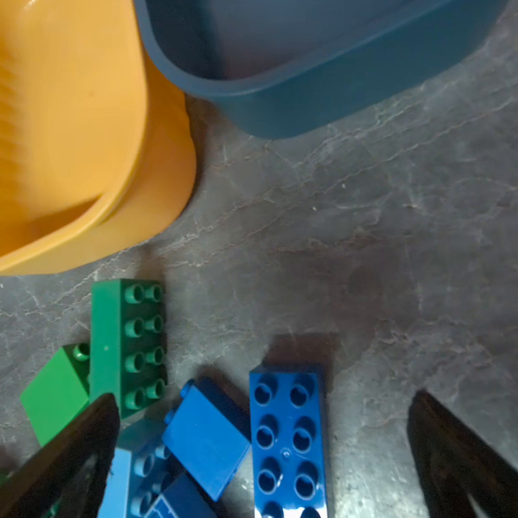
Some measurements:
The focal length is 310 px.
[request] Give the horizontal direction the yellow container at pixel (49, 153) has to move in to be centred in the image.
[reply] right
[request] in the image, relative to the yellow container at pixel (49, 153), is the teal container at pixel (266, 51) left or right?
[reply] right
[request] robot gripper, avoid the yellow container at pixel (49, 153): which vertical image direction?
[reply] down
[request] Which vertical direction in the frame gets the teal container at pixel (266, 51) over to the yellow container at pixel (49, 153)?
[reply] down
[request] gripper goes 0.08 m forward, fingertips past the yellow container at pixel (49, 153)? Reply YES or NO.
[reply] NO
